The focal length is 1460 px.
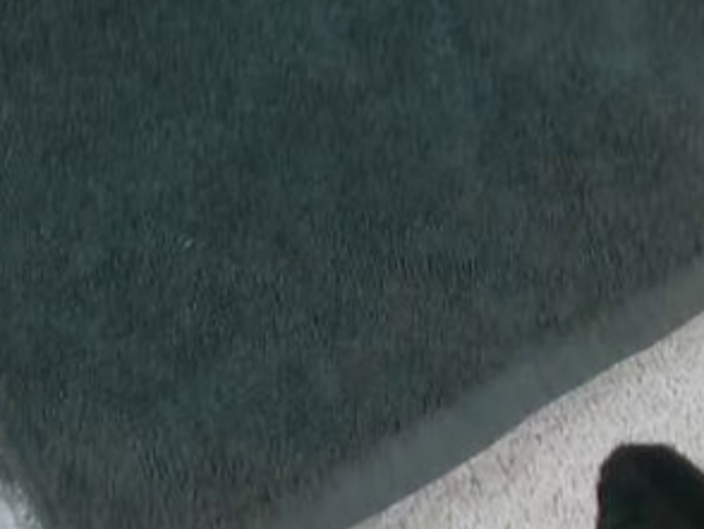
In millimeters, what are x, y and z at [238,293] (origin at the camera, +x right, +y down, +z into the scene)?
(-26, 7, 336)

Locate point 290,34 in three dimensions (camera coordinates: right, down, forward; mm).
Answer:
(-14, -54, 342)

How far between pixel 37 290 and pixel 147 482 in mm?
50

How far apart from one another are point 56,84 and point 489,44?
0.360 feet

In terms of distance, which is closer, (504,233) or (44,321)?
(44,321)

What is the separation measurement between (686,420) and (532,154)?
79 mm

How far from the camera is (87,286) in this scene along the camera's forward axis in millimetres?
322

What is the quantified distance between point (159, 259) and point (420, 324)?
0.067 m

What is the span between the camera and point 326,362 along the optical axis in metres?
0.345

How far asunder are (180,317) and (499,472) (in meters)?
0.089

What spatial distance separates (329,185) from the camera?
34.5 centimetres

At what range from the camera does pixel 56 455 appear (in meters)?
0.320

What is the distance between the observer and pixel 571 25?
0.372 m

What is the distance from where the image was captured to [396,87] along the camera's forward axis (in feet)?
1.158

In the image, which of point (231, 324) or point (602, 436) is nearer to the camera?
point (231, 324)

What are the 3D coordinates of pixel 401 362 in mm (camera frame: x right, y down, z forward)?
(12, 23, 353)

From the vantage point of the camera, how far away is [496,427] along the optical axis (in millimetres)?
363

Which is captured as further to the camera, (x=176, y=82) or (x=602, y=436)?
(x=602, y=436)

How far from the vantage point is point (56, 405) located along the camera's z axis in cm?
32.0

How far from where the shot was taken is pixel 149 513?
32.9 centimetres

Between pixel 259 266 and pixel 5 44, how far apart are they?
7.7cm
